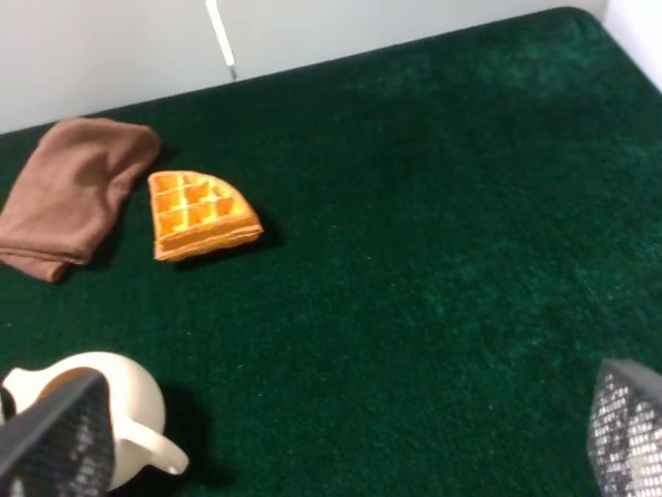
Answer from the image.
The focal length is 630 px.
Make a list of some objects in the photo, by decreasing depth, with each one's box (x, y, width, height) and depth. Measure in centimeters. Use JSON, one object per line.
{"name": "brown cloth", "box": [0, 118, 161, 165], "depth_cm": 53.1}
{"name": "orange toy waffle", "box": [148, 171, 116, 90], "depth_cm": 49.8}
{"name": "white teapot", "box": [2, 352, 187, 138], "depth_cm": 38.0}

